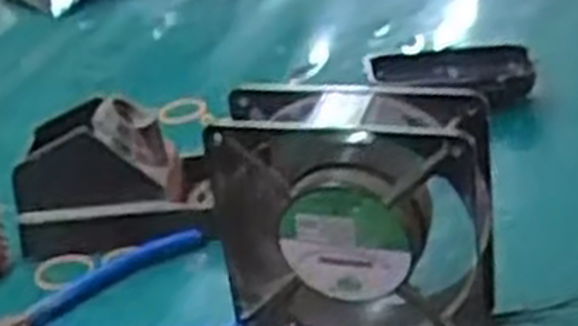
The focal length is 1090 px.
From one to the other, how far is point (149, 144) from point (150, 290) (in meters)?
0.084

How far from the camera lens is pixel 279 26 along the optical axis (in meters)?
0.977

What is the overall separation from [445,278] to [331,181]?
0.463 feet

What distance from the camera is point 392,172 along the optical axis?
0.474 metres

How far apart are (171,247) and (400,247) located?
17.5 centimetres

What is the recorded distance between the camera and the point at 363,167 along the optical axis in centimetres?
47.6

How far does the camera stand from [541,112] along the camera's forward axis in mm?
750

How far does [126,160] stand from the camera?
24.14 inches

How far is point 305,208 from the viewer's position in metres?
0.481

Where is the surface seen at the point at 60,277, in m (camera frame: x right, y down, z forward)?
(-0.131, 0.065, 0.618)

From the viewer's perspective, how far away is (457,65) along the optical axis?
2.503ft

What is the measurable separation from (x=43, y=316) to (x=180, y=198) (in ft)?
0.349

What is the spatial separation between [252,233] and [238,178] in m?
0.100

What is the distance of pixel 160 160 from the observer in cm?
62.3

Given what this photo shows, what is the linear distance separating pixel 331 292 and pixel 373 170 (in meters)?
0.067

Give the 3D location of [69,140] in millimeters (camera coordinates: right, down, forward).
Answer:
(-122, -13, 601)

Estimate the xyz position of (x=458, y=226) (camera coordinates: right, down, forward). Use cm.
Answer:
(9.1, 3.4, 59.2)

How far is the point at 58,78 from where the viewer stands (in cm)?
95.3
